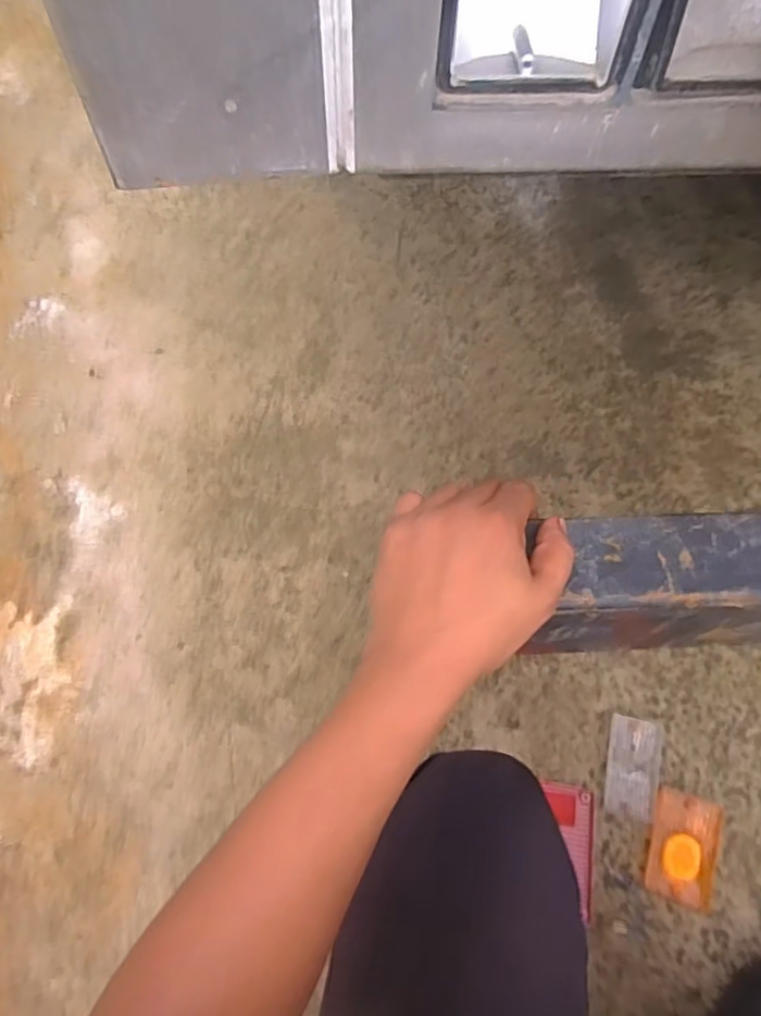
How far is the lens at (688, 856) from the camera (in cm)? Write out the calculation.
Endpoints: (692, 795), (675, 902)
Physical size ≈ 13.5 cm
Size in pixels = √((692 − 675)² + (902 − 795)²) = 108 px
Focal length ≈ 620 px
Depth = focal length × physical size / size in pixels = 620 × 13.5 / 108 = 77.5 cm
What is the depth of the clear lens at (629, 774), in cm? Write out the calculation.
Endpoints: (638, 719), (627, 820)
Physical size ≈ 13.3 cm
Size in pixels = √((638 − 627)² + (820 − 719)²) = 102 px
Depth = focal length × physical size / size in pixels = 620 × 13.3 / 102 = 80.8 cm
